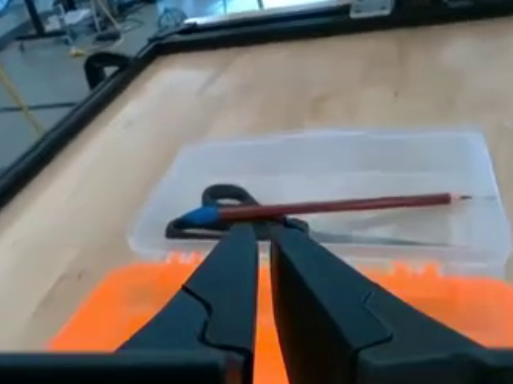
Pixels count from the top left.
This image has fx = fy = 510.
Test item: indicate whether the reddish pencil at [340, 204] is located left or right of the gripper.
Should be right.
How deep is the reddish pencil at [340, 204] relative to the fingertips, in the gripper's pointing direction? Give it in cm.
Approximately 21.0 cm.
